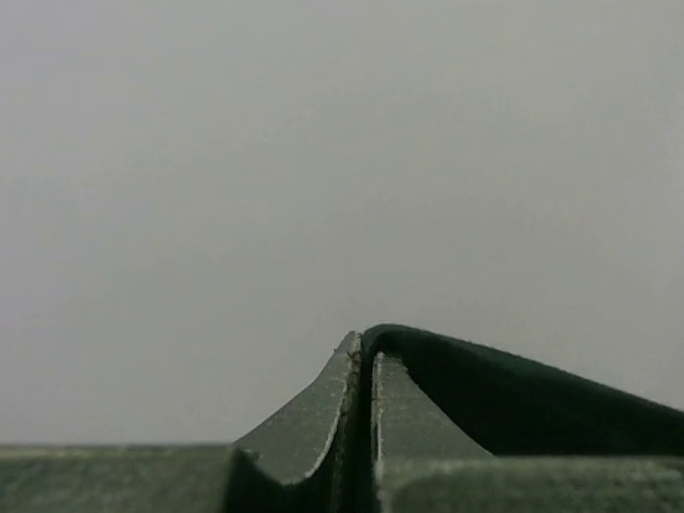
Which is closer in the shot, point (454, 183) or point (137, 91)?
point (137, 91)

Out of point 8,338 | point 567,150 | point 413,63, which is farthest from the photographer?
point 567,150

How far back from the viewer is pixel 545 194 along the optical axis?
75.1 cm

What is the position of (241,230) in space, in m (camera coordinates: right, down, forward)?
(-0.103, -0.027, 0.612)

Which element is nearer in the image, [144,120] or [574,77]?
[144,120]

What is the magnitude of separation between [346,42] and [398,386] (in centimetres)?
58.4

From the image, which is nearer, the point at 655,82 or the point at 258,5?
the point at 258,5

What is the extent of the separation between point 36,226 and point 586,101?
67.0 centimetres

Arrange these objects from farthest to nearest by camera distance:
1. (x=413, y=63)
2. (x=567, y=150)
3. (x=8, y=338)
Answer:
(x=567, y=150) → (x=413, y=63) → (x=8, y=338)

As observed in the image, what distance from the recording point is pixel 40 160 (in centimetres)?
54.0

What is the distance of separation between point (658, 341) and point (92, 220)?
77.9 cm

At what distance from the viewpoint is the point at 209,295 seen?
0.61m

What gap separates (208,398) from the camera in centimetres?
61.5

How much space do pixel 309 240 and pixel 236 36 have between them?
219mm

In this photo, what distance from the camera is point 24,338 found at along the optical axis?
54.6cm

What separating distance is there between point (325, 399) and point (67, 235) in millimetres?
516

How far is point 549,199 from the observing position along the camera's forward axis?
75.5 cm

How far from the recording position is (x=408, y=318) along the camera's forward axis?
691mm

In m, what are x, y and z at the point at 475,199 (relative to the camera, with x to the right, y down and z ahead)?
(0.168, -0.071, 0.714)

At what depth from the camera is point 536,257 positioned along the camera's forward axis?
2.467ft

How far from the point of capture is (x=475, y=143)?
70.6 centimetres

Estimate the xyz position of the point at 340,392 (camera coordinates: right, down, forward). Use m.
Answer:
(0.000, 0.025, 0.107)

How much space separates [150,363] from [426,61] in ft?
1.47
